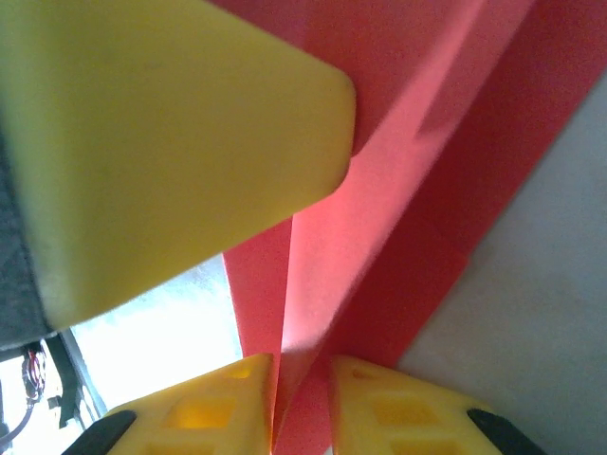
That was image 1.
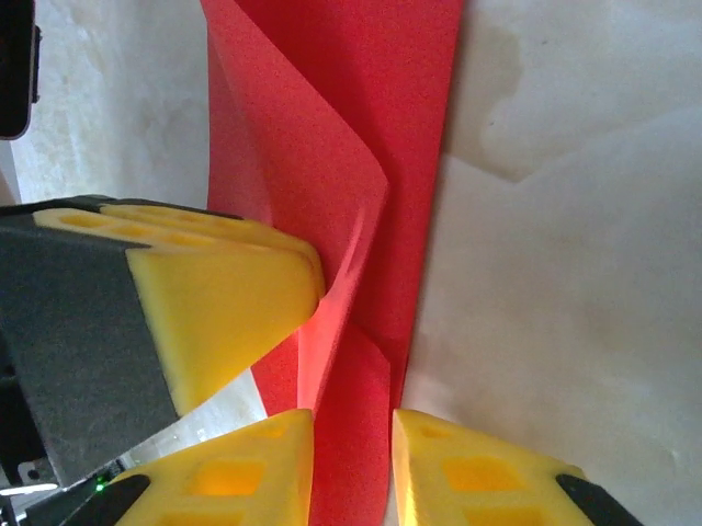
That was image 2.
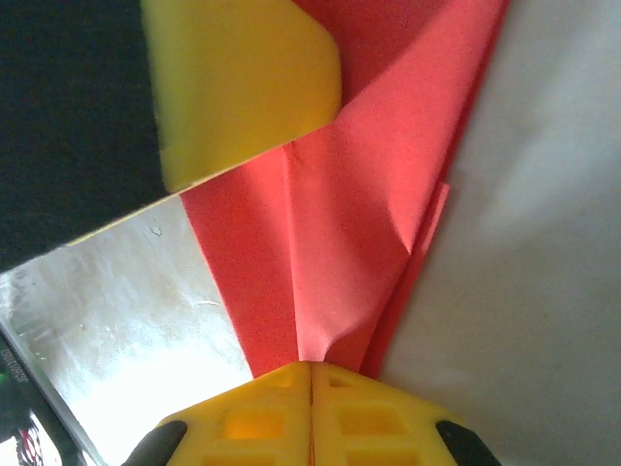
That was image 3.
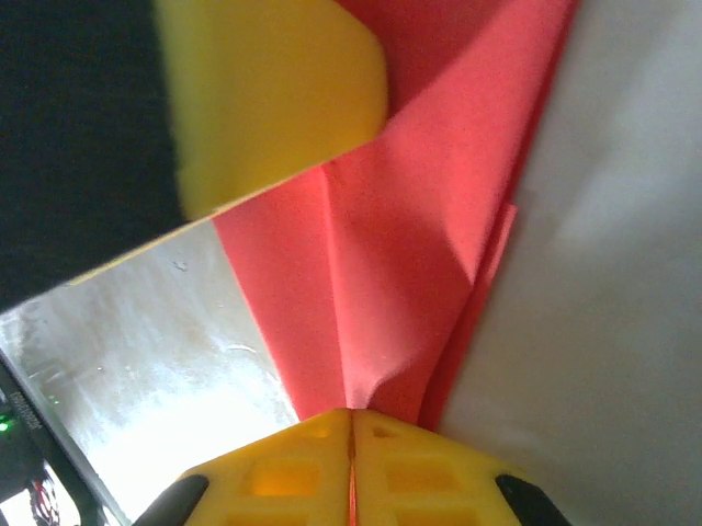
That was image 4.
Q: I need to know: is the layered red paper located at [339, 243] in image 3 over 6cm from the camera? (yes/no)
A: Yes.
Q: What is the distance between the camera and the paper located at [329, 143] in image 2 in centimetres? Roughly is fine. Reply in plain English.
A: Depth: 10cm.
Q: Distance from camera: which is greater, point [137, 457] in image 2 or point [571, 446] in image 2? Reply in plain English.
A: Probably point [137, 457] in image 2.
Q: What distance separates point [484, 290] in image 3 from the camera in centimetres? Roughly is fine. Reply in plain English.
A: Estimated at 7cm.
